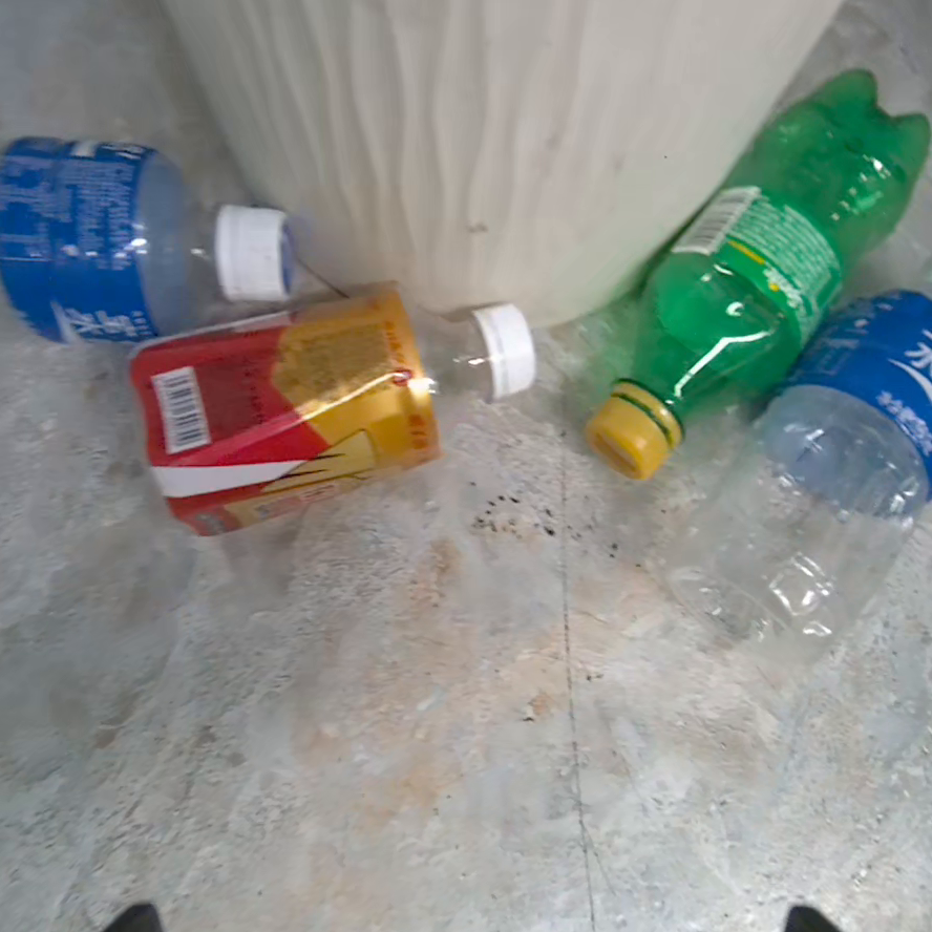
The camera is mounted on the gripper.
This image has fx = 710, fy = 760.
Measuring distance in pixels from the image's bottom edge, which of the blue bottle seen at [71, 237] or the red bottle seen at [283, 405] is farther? the blue bottle
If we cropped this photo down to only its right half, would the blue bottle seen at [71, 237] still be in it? no
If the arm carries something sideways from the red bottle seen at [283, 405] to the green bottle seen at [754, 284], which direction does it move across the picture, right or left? right
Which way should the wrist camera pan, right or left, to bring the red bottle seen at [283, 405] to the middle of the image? left
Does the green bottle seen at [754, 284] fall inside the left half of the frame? no
